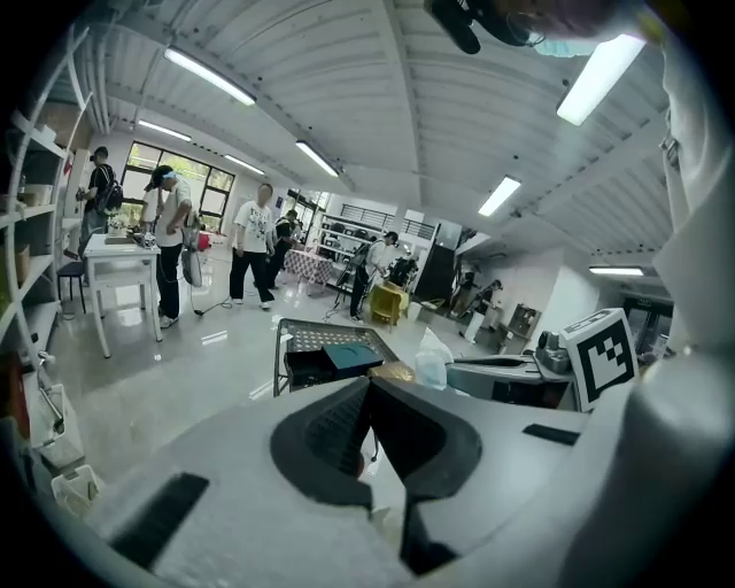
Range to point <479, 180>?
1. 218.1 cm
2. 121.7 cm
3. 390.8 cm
1.
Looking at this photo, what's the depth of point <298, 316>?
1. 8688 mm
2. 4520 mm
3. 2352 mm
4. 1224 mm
3.
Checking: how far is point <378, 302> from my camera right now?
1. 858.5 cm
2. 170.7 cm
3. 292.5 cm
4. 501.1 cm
3.
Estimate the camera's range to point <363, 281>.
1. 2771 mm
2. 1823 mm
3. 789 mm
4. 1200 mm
1.
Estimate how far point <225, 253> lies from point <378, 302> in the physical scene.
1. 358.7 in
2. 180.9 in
2.
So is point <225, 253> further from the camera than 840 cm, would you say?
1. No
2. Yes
1.
